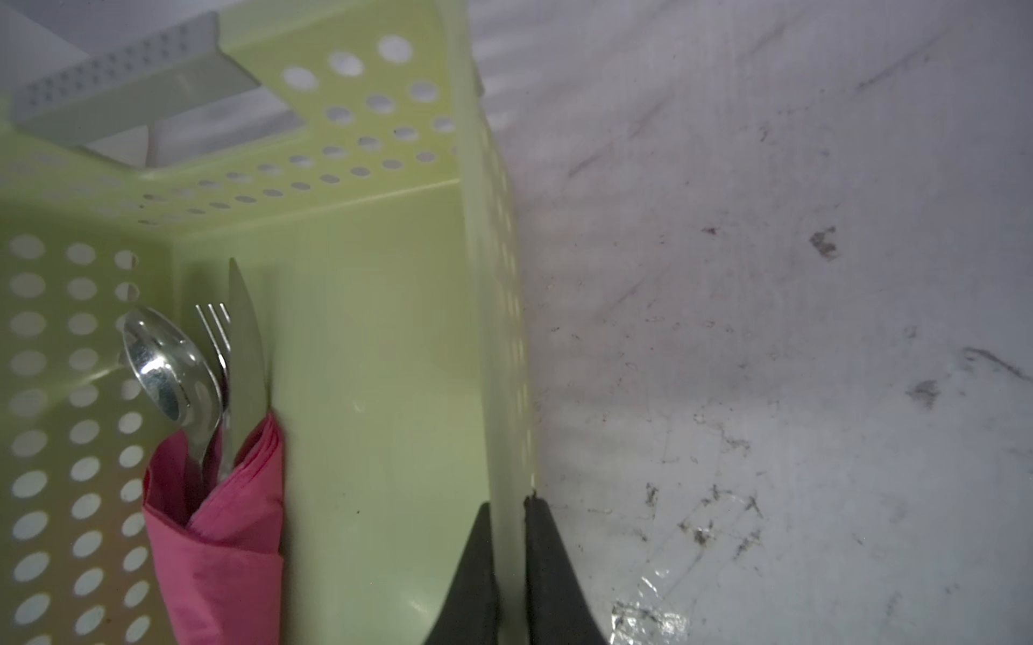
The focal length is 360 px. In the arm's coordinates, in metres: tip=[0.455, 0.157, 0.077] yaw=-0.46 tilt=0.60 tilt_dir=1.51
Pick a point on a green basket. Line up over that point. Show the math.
Green basket: pixel (363, 335)
Going straight down, the gripper lands at: (542, 455)
Offset right in the picture ≈ -0.081 m
Offset up in the picture ≈ 0.047 m
Picture right, in the arm's axes = (cos(yaw), sin(yaw)) = (cos(-0.46), sin(-0.46)) = (0.896, -0.444)
Picture up, in the arm's axes = (-sin(yaw), cos(yaw)) = (0.444, 0.896)
Move = offset right * picture right + offset up * picture up = -0.081 * (0.896, -0.444) + 0.047 * (0.444, 0.896) = (-0.052, 0.078) m
New position = tip + move = (0.455, 0.157) + (-0.052, 0.078) = (0.403, 0.235) m
Distance to move = sqrt((-0.052)^2 + 0.078^2) = 0.094 m
Lined up to begin with (within 0.02 m)? 0.094 >= 0.02, so no
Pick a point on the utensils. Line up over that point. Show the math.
Utensils: pixel (167, 368)
Going straight down, the gripper lands at: (542, 455)
Offset right in the picture ≈ -0.171 m
Offset up in the picture ≈ 0.032 m
Picture right, in the arm's axes = (cos(yaw), sin(yaw)) = (cos(-0.46), sin(-0.46)) = (0.896, -0.444)
Picture up, in the arm's axes = (-sin(yaw), cos(yaw)) = (0.444, 0.896)
Move = offset right * picture right + offset up * picture up = -0.171 * (0.896, -0.444) + 0.032 * (0.444, 0.896) = (-0.139, 0.105) m
New position = tip + move = (0.455, 0.157) + (-0.139, 0.105) = (0.316, 0.262) m
Distance to move = sqrt((-0.139)^2 + 0.105^2) = 0.174 m
Lined up to begin with (within 0.02 m)? 0.174 >= 0.02, so no
